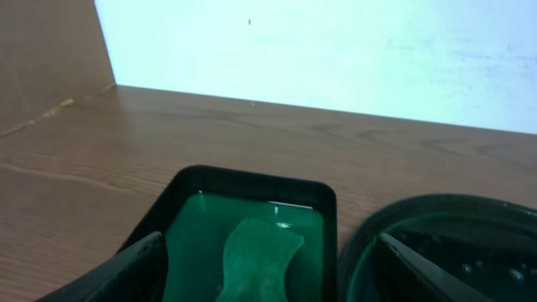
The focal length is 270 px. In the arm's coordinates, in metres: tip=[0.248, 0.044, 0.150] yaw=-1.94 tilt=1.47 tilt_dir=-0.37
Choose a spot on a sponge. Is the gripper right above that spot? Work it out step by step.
Sponge: at (262, 247)
Going straight down, the gripper lands: below the image
Offset right in the image ≈ -0.002 m
Offset up in the image ≈ 0.107 m
Image right, in the arm's axes = (cos(yaw), sin(yaw)) = (cos(-1.94), sin(-1.94)) = (-0.361, -0.933)
Image up, in the arm's axes = (-sin(yaw), cos(yaw)) = (0.933, -0.361)
Move = offset right · image right + offset up · image up = -0.002 · (-0.361, -0.933) + 0.107 · (0.933, -0.361) = (0.101, -0.037) m
Target = tip + move = (0.248, 0.044) + (0.101, -0.037) = (0.349, 0.007) m
Distance to move = √(0.101² + (-0.037)²) = 0.108 m
Lined up (within 0.02 m)? 0.108 ≥ 0.02, so no
